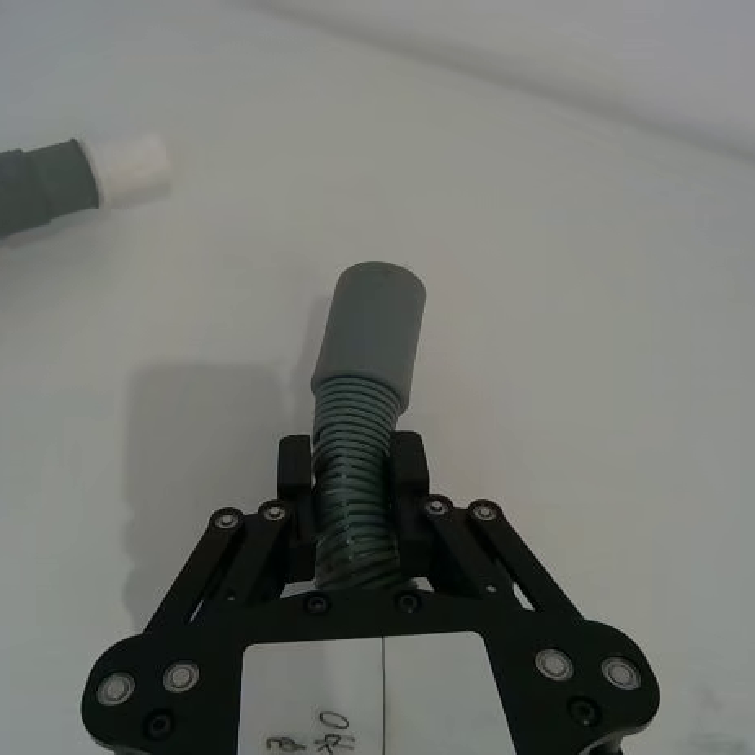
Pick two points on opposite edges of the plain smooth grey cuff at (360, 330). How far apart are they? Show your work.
Real size ≈ 2.5 cm
Edge pixels: (327, 323), (416, 344)
Size in pixels = √((416 − 327)² + (344 − 323)²) = 91 px
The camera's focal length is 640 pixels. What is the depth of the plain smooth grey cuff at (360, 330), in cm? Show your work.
Depth = focal length × real size ÷ size in pixels = 640 × 2.5 ÷ 91 = 17.6 cm
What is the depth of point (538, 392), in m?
0.198
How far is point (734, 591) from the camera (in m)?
0.172
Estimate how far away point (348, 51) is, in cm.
27.6
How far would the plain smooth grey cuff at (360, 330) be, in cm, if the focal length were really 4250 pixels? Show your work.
Depth = focal length × real size ÷ size in pixels = 4250 × 2.5 ÷ 91 = 116.8 cm
